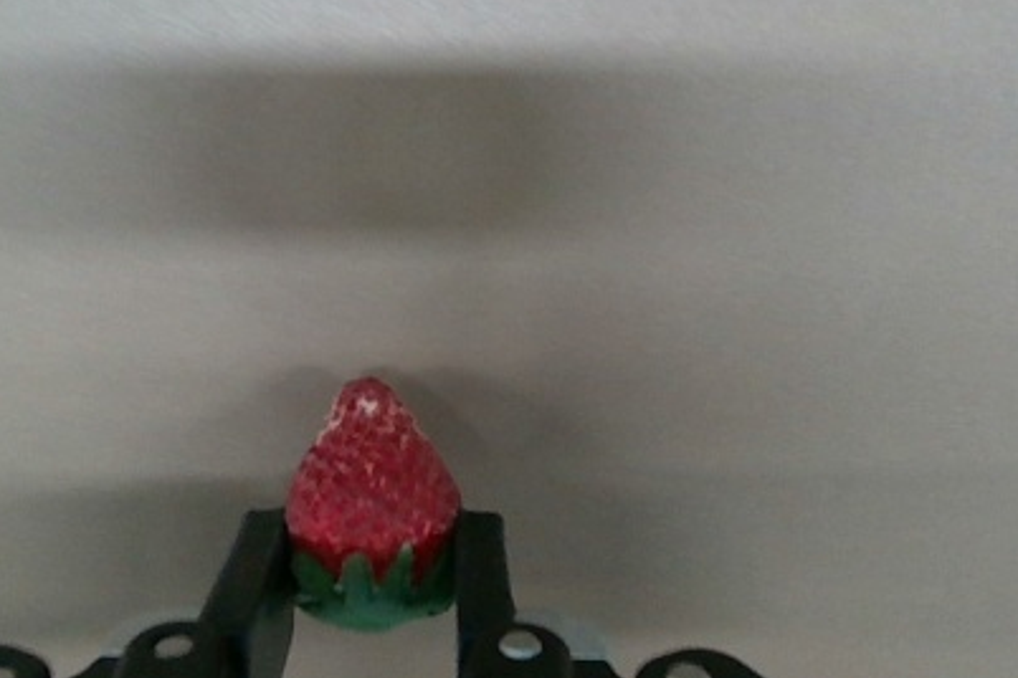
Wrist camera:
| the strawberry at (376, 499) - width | 2.6 centimetres |
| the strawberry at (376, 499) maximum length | 3.7 centimetres |
